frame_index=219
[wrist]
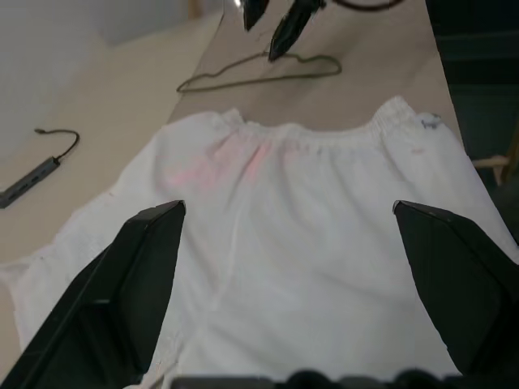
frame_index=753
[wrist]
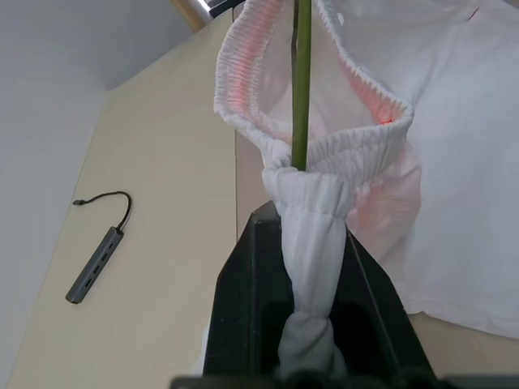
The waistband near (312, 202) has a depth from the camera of 62 millimeters.
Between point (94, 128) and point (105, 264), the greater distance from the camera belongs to point (94, 128).
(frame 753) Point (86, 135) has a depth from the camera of 679 millimeters.
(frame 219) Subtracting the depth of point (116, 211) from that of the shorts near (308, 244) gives -113 millimeters.
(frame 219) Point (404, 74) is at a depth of 360 millimeters.
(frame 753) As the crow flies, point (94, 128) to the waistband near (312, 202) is 764 millimeters.
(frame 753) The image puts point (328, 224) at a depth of 61 millimeters.
